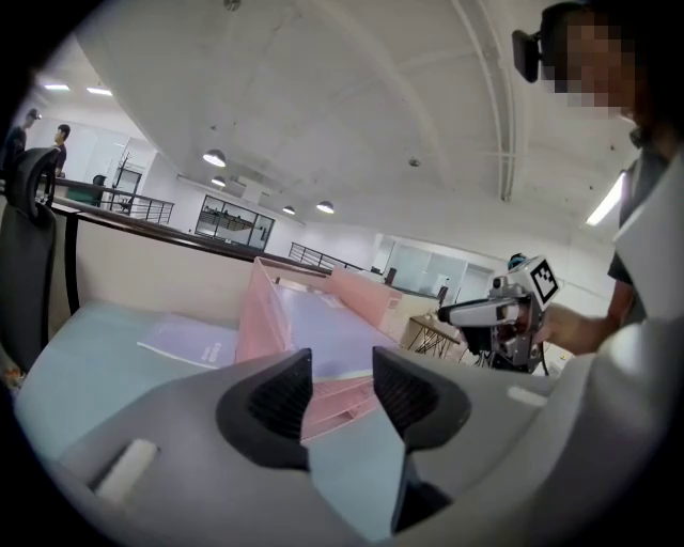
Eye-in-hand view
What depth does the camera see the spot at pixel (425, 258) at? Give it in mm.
5040 millimeters

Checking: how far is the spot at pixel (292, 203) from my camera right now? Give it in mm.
6270 millimeters

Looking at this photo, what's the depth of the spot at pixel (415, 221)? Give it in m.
3.850 meters

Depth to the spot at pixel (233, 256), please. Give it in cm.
47.4 centimeters

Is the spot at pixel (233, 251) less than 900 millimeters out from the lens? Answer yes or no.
yes

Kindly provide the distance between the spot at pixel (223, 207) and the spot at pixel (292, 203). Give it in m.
2.843 meters

